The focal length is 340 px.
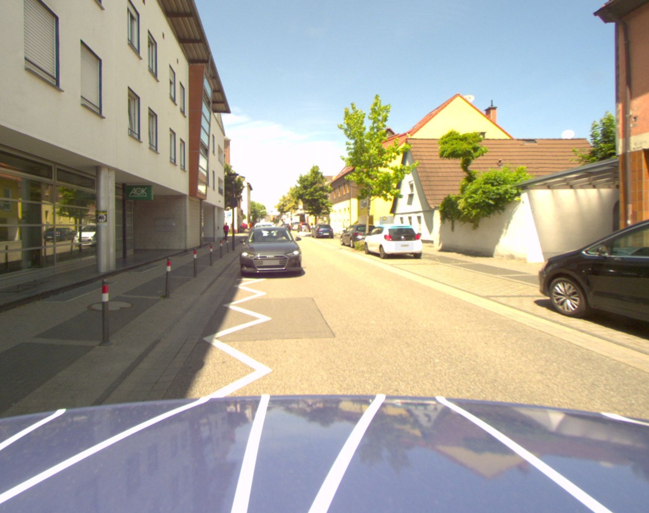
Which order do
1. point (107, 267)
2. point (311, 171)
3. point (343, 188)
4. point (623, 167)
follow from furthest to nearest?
point (343, 188)
point (311, 171)
point (623, 167)
point (107, 267)

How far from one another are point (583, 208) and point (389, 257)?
6.66 m

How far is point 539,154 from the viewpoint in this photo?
23348 millimetres

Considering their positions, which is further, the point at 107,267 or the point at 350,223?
the point at 350,223

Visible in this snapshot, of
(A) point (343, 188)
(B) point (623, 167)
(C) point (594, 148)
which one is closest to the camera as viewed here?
(B) point (623, 167)

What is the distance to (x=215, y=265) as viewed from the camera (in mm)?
13143

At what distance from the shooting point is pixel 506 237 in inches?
568

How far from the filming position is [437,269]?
12.9 meters

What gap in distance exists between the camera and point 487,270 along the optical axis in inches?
505

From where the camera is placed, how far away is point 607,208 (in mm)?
13693

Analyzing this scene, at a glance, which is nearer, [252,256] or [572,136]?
[252,256]

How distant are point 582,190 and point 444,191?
7630 mm

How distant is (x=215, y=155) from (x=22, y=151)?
67.1 feet

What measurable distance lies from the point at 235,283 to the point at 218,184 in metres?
19.5

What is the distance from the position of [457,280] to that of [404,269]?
230cm

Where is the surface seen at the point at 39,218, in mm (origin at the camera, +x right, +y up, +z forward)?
(-7820, 1011, 8095)

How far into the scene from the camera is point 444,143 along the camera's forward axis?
1553cm

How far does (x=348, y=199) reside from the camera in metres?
38.7

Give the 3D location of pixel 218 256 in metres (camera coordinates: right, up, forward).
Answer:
(-5.32, -0.01, 16.39)

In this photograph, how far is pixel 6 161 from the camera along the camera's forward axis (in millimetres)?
5756

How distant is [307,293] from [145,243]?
474 inches

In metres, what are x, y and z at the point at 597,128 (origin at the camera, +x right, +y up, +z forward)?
(11.41, 5.55, 16.36)
